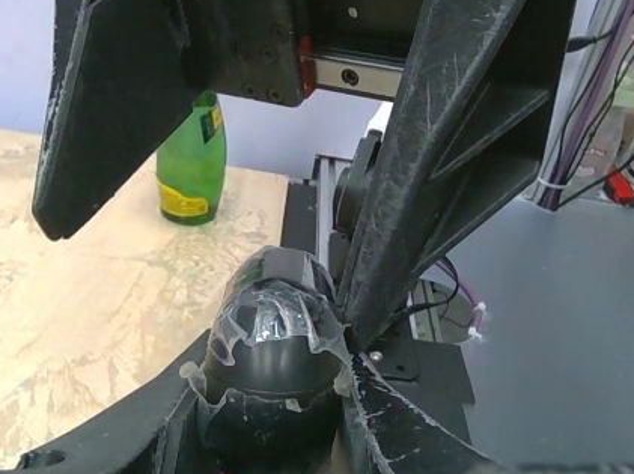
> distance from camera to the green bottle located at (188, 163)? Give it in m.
about 0.56 m
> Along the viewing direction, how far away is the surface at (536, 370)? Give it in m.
about 0.49 m
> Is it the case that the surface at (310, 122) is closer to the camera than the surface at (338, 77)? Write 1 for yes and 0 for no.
0
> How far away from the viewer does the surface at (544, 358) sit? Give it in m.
about 0.50 m
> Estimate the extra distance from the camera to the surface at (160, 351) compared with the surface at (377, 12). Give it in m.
about 0.27 m
